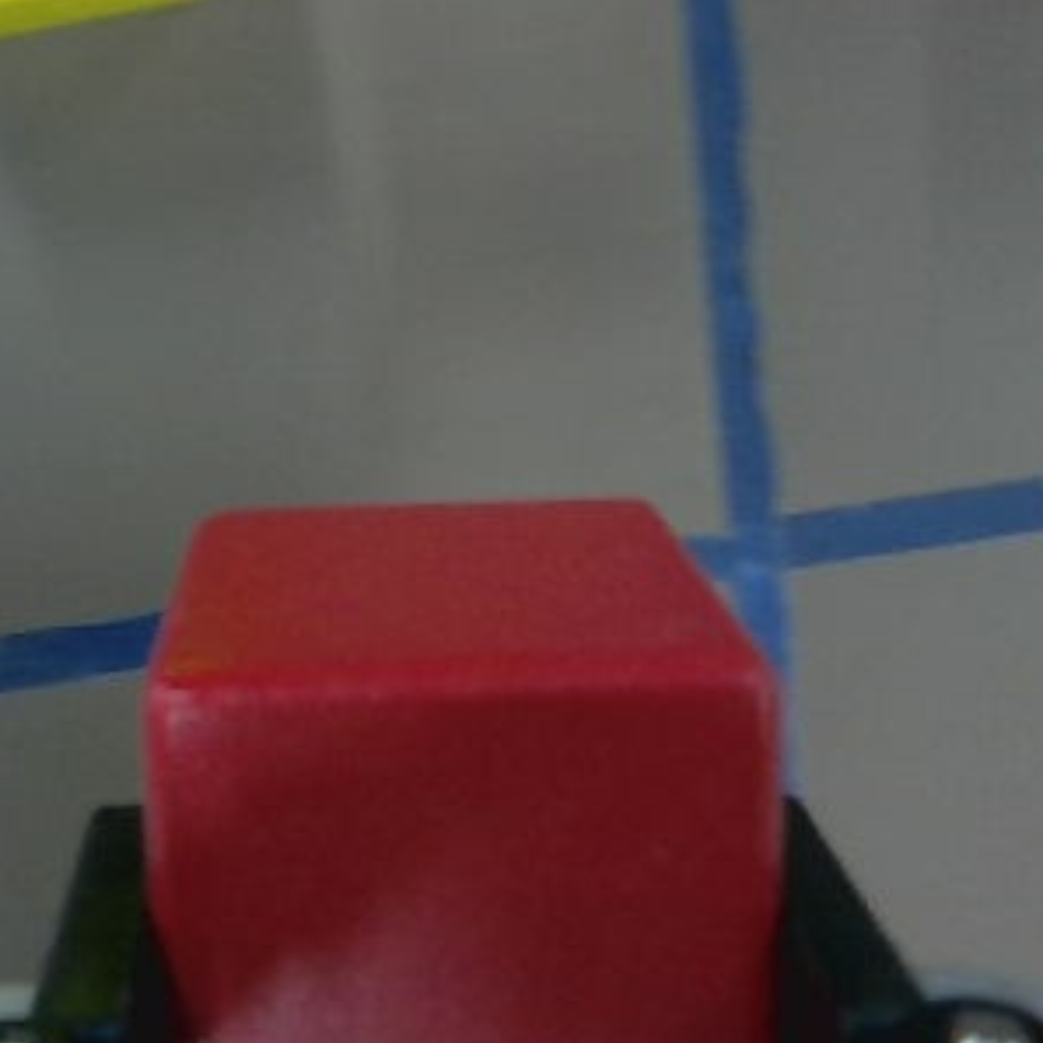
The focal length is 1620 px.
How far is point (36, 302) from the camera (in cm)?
26.8
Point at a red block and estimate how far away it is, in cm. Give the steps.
Position in the image: (463, 740)
Endpoints: (148, 820), (778, 820)
Span in pixels = 778 − 148 = 630 px
Real span ≈ 4.9 cm
Distance from the camera = focal length × real span ÷ span in pixels = 1620 × 4.9 ÷ 630 = 12.6 cm
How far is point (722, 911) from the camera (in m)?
0.127
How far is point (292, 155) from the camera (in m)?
0.268
